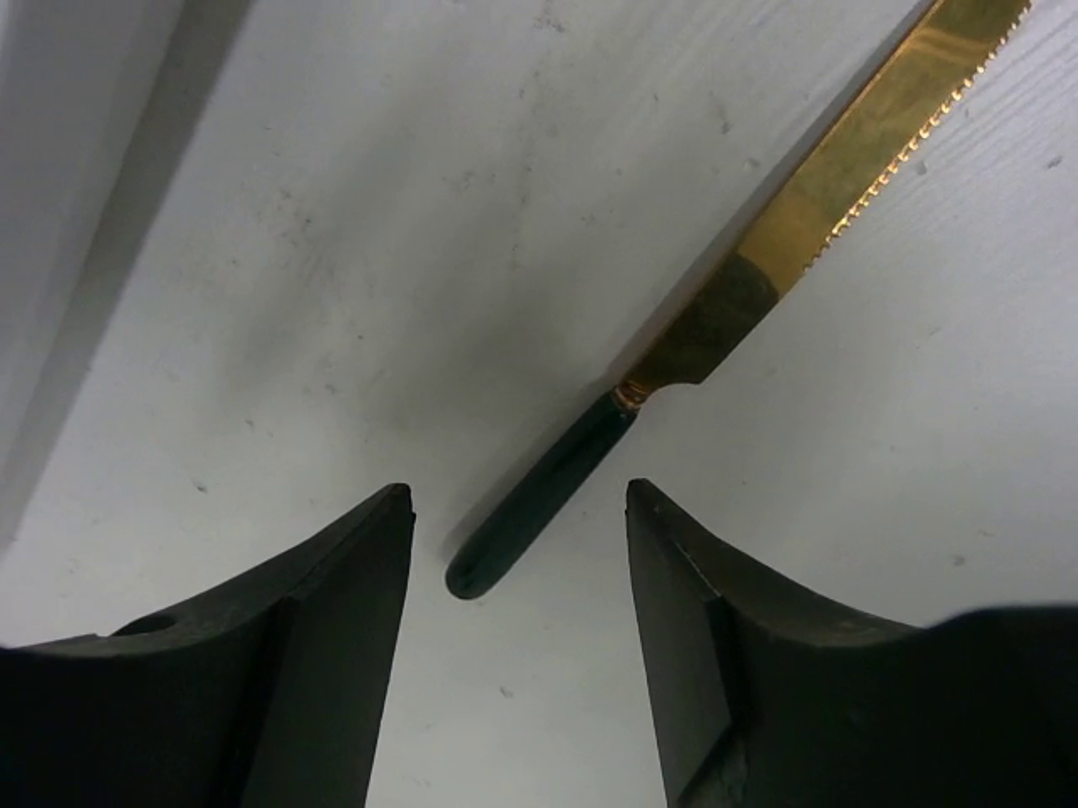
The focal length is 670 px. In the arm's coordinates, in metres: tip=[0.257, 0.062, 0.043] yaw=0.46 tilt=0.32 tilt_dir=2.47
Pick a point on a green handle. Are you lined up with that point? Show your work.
Green handle: at (533, 504)
Where the gripper would land: (531, 445)
Error right in the picture ≈ 0.001 m
Error up in the picture ≈ -0.015 m
Picture right, in the arm's axes = (cos(yaw), sin(yaw)) = (cos(0.46), sin(0.46)) = (0.896, 0.444)
Picture up, in the arm's axes = (-sin(yaw), cos(yaw)) = (-0.444, 0.896)
Move = error right × picture right + error up × picture up = 0.001 × (0.896, 0.444) + (-0.015) × (-0.444, 0.896) = (0.008, -0.013) m
Goal = tip + move = (0.257, 0.062) + (0.008, -0.013) = (0.265, 0.049) m
Length of the move = √(0.008² + (-0.013)²) = 0.015 m
Lined up (within 0.02 m)? 0.015 < 0.02, so yes
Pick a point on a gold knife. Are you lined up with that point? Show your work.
Gold knife: at (952, 41)
Where the gripper would land: (531, 445)
Error right in the picture ≈ 0.070 m
Error up in the picture ≈ 0.088 m
Picture right, in the arm's axes = (cos(yaw), sin(yaw)) = (cos(0.46), sin(0.46)) = (0.896, 0.444)
Picture up, in the arm's axes = (-sin(yaw), cos(yaw)) = (-0.444, 0.896)
Move = error right × picture right + error up × picture up = 0.070 × (0.896, 0.444) + 0.088 × (-0.444, 0.896) = (0.024, 0.110) m
Goal = tip + move = (0.257, 0.062) + (0.024, 0.110) = (0.281, 0.172) m
Length of the move = √(0.024² + 0.110²) = 0.113 m
Lined up (within 0.02 m)? 0.113 ≥ 0.02, so no
